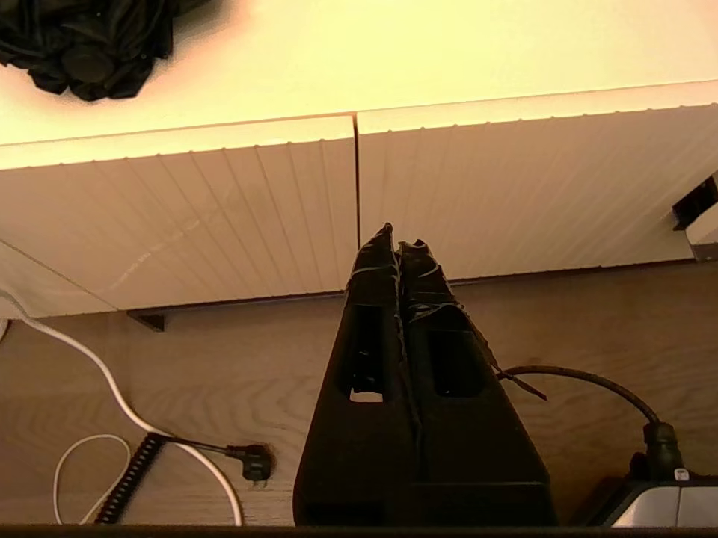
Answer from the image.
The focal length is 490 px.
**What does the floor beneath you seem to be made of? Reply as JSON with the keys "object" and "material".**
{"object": "floor", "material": "wood or wood-look laminate"}

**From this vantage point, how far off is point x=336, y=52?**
Roughly 37.1cm from the viewpoint.

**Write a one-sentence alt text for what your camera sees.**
A black robot gripper points toward a pale, grooved cabinet, with cables lying on the wood-look floor below.

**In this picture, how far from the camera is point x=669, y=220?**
About 52.6cm from the camera.

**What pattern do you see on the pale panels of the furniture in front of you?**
Parallel grooved lines

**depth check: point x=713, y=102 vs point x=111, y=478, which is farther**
Looks like point x=111, y=478.

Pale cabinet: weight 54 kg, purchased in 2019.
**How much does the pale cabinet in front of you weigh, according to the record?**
The pale cabinet weighs 54 kg.

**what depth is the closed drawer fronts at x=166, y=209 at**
Its depth is about 42.4cm.

